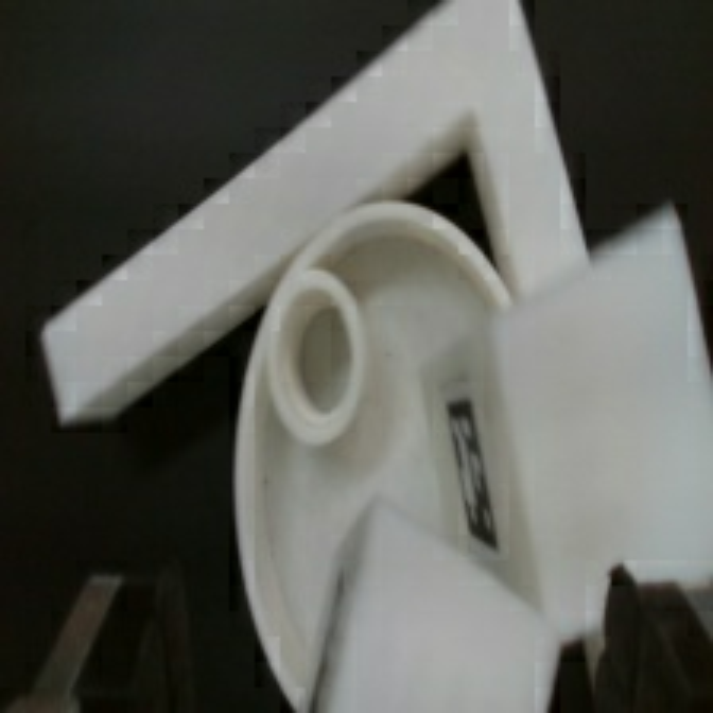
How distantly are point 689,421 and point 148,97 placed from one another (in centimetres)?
19.4

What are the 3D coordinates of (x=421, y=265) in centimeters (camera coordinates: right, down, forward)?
(2.1, -1.7, 17.8)

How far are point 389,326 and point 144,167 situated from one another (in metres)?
0.11

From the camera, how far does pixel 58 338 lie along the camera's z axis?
17.2cm

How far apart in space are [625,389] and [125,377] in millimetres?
153

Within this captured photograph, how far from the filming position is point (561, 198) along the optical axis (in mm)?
153

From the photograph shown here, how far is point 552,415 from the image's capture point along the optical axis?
0.10 meters

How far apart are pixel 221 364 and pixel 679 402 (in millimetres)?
154

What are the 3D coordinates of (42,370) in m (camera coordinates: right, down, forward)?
(-0.130, 0.005, 0.207)

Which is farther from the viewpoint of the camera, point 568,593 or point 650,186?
point 650,186

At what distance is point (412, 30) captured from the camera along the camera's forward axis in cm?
19.0

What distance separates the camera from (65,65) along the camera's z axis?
8.17 inches

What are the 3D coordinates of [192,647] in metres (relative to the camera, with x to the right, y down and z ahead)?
(-0.066, 0.065, 0.197)

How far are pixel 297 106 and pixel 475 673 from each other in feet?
0.47

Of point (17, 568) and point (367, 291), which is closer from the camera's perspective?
point (367, 291)

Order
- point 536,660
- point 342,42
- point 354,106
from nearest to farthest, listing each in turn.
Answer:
point 536,660 → point 354,106 → point 342,42

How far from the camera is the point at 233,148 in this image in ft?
0.65

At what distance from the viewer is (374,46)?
7.57 inches

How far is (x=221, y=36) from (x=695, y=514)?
18.0 centimetres

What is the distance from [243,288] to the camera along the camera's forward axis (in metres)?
0.17

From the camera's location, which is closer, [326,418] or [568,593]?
[568,593]

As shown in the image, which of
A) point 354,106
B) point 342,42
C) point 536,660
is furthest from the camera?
point 342,42

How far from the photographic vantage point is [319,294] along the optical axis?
0.17m
